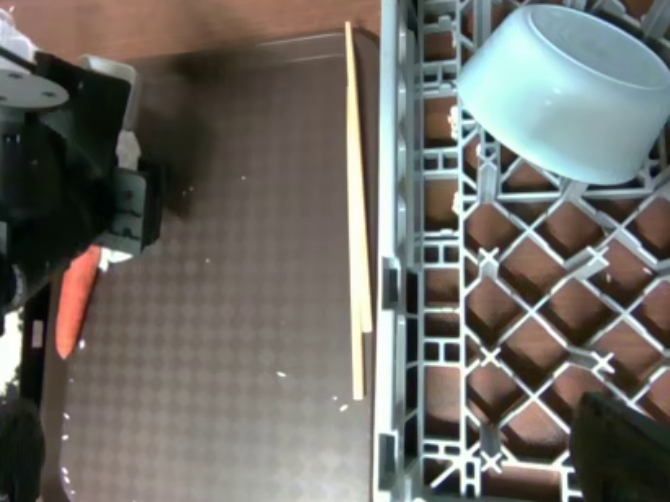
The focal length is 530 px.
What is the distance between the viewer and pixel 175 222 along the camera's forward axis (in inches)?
17.59

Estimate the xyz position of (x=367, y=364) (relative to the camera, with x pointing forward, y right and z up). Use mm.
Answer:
(385, 23, -82)

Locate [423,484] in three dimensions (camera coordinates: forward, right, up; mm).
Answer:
(351, 57, -153)

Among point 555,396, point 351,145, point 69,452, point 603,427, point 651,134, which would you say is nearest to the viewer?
point 603,427

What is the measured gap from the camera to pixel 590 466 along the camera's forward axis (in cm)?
9.2

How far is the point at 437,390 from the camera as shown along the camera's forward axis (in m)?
0.369

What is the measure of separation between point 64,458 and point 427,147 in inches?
15.70

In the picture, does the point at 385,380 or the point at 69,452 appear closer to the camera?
the point at 385,380

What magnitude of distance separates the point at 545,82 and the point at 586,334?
6.81 inches

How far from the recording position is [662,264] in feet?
1.089

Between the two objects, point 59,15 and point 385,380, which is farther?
point 59,15

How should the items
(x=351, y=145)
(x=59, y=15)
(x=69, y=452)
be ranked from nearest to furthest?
(x=351, y=145) → (x=69, y=452) → (x=59, y=15)

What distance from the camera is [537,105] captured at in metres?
0.273

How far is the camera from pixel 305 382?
397 millimetres

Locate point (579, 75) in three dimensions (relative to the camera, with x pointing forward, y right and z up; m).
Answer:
(0.263, 0.118, 0.085)

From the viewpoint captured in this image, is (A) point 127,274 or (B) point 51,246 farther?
(A) point 127,274

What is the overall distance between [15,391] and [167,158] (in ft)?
0.828

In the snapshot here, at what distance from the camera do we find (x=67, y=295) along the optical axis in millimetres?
441

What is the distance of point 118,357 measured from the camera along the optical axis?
0.442m

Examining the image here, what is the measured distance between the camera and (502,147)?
37.3 cm

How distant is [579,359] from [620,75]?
0.552 ft

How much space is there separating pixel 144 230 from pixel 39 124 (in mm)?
135

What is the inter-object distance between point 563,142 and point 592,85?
0.097 feet
